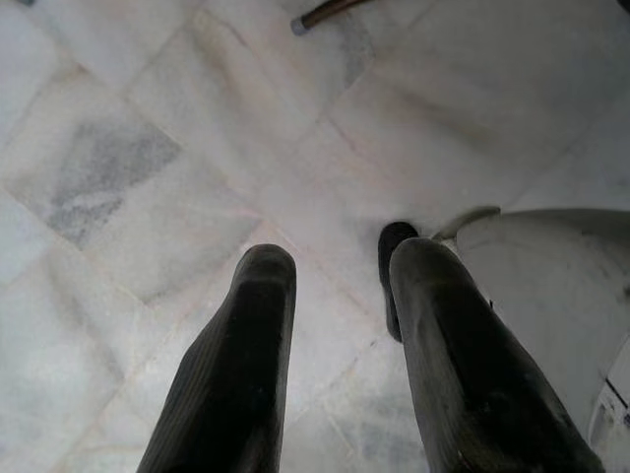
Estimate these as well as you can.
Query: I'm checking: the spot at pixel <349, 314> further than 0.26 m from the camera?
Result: Yes.
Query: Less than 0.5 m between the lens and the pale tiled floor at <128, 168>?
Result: No.
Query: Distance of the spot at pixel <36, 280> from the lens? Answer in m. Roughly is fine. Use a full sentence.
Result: Seen from the camera, the spot at pixel <36, 280> lies at a depth of 0.67 m.
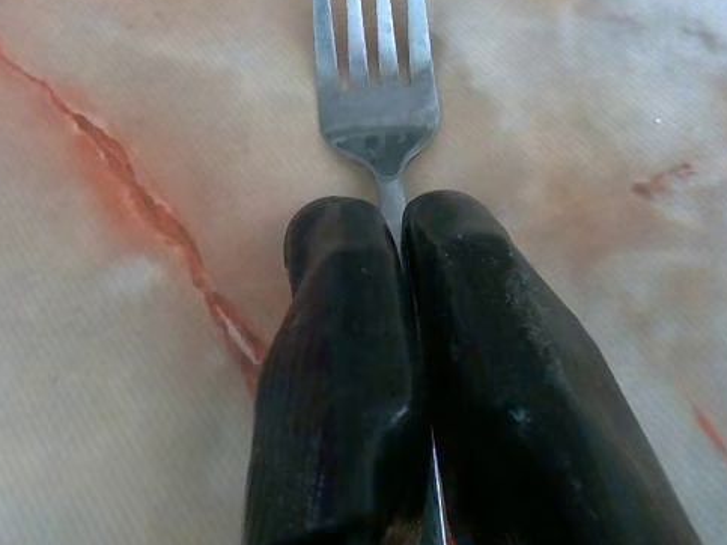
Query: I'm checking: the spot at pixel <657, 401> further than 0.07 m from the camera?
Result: Yes.
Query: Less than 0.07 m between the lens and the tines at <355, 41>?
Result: No.
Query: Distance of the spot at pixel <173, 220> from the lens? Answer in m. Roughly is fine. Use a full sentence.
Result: Seen from the camera, the spot at pixel <173, 220> lies at a depth of 0.11 m.
